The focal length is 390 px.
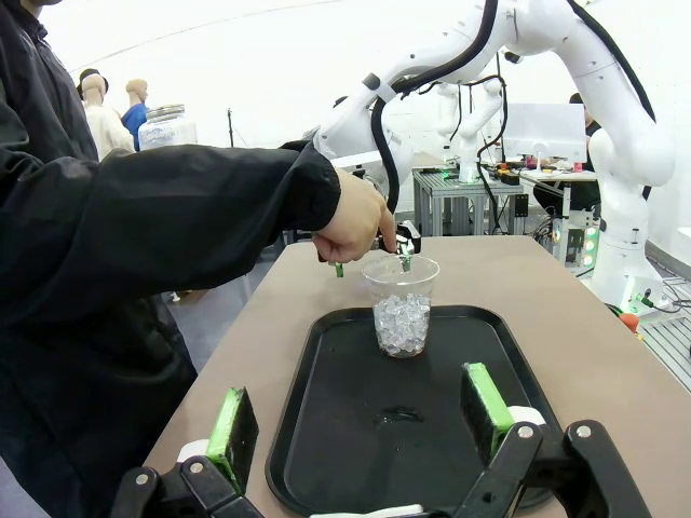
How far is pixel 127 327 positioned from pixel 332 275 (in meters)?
0.41

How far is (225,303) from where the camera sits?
2803mm

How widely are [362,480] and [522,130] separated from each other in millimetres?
2517

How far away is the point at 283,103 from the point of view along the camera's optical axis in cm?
373.1

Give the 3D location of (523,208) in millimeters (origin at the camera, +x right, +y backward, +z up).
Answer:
(1091, -2325, 452)

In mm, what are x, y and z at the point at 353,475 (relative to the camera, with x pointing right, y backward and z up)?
(0, -309, -170)

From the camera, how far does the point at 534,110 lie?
212.6 centimetres

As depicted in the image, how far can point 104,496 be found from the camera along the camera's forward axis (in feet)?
0.99

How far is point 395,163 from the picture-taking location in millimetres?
641

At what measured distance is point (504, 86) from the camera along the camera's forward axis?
6.532 ft

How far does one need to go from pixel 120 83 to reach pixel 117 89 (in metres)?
0.08

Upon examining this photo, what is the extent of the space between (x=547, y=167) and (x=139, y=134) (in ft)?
7.98

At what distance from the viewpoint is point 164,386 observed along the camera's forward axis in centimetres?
42.5

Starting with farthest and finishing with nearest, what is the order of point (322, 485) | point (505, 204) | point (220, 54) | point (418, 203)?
point (220, 54)
point (418, 203)
point (505, 204)
point (322, 485)

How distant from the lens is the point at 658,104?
92.66 inches

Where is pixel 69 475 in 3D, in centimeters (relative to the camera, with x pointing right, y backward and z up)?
(-27.6, -27.1, -19.1)

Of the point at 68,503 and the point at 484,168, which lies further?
the point at 484,168

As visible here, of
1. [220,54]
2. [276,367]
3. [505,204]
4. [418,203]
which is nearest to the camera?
[276,367]

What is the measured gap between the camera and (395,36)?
11.246 feet

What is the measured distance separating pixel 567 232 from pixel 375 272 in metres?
2.48

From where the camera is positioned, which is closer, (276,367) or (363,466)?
(363,466)

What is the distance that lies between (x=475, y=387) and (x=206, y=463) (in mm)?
91
